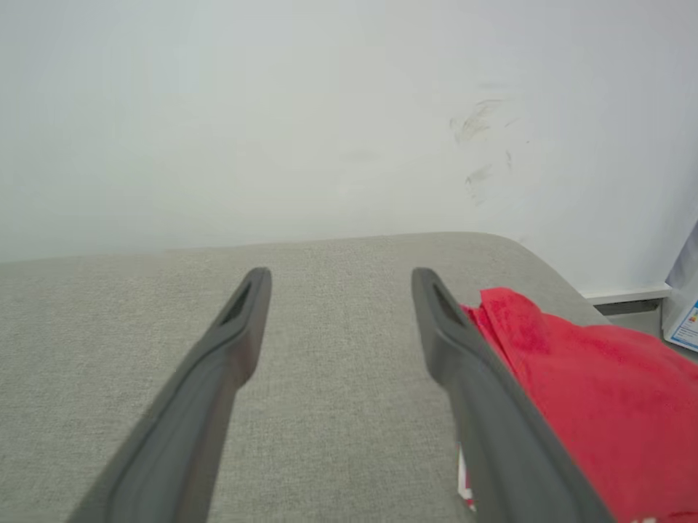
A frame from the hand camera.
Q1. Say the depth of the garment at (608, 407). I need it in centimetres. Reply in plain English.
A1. In camera coordinates, the garment at (608, 407) has a depth of 21.6 centimetres.

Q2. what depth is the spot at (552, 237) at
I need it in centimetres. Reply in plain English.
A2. The distance between the lens and the spot at (552, 237) is 70.5 centimetres.

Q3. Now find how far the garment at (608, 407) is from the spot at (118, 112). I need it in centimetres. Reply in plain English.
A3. Measured in 3D, the distance from the spot at (118, 112) to the garment at (608, 407) is 64.8 centimetres.

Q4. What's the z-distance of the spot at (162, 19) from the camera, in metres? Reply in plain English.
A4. From where the picture was taken, the spot at (162, 19) is about 0.451 metres away.

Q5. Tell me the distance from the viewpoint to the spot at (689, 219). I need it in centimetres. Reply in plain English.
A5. The spot at (689, 219) has a depth from the camera of 72.0 centimetres.

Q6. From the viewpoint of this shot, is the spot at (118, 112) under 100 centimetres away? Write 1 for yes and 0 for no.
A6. 1

